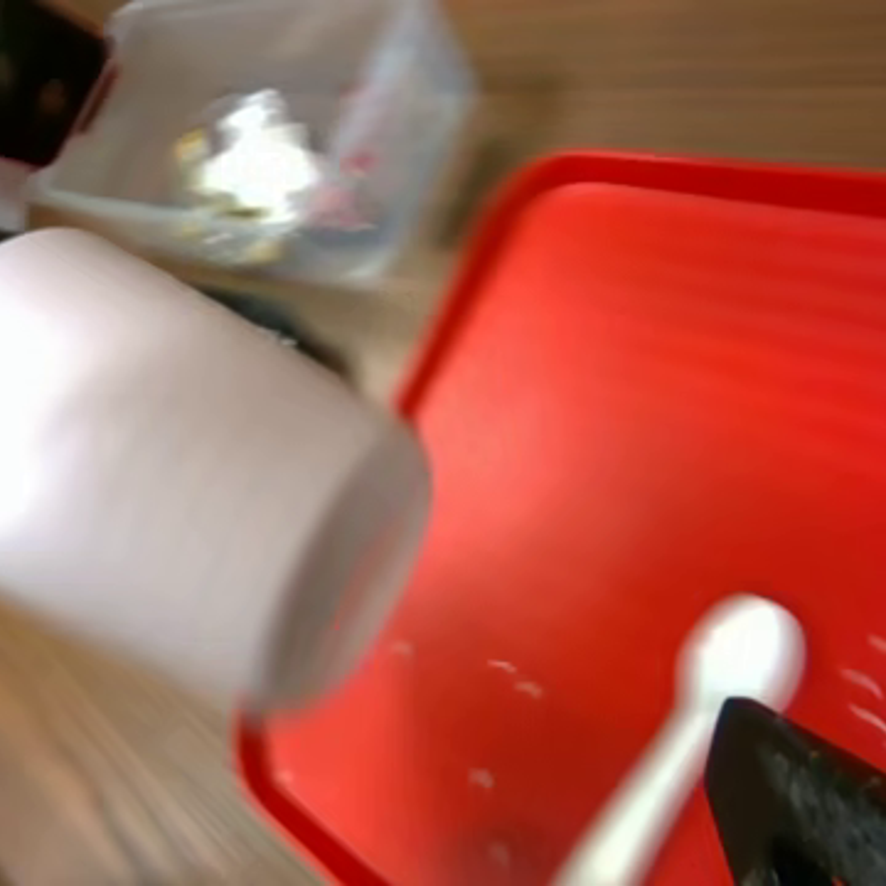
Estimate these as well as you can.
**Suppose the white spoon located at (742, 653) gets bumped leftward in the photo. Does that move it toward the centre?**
yes

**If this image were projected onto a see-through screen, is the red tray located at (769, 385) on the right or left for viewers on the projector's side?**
right

